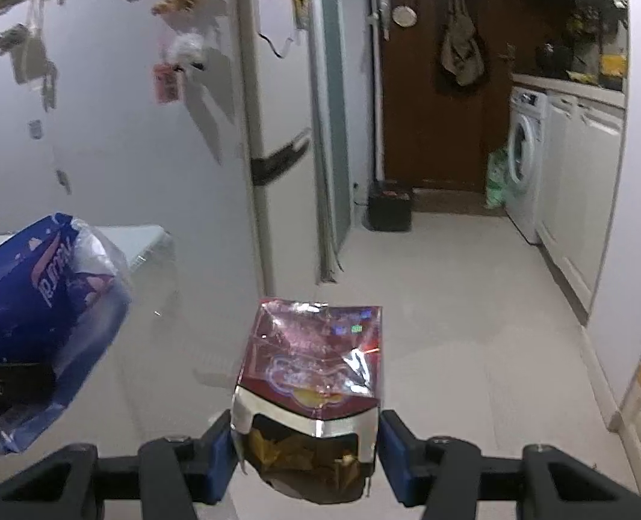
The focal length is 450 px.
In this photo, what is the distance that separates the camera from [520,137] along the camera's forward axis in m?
2.303

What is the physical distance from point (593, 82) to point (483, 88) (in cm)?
88.5

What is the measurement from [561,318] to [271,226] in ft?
4.014

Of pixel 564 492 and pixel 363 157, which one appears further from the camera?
pixel 363 157

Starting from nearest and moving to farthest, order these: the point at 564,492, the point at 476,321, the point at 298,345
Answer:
the point at 564,492
the point at 298,345
the point at 476,321

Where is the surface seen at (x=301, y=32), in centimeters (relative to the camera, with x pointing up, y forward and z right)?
(73.2, 130.5, -5.7)

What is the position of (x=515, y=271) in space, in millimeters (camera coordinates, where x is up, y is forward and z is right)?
(-38, 2003, 930)

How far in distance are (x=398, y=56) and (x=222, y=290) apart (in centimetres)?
220.2

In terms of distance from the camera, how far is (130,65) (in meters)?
0.981

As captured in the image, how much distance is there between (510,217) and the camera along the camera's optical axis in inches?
104.63

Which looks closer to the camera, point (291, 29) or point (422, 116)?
point (291, 29)

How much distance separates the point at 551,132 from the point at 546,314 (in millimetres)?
894

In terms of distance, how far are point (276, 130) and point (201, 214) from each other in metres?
0.296

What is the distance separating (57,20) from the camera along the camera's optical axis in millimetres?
946

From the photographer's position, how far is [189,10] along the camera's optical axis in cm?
90.2

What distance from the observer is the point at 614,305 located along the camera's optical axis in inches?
46.34

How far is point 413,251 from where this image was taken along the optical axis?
2.253 metres

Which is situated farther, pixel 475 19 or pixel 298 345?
pixel 475 19

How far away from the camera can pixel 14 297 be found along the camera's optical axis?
158 millimetres

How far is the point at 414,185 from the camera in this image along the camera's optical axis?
9.989ft

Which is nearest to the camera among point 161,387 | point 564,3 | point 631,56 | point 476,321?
point 161,387

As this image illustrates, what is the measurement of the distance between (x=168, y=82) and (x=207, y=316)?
662 millimetres

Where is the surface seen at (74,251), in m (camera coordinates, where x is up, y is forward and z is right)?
(0.007, 0.193, -0.118)
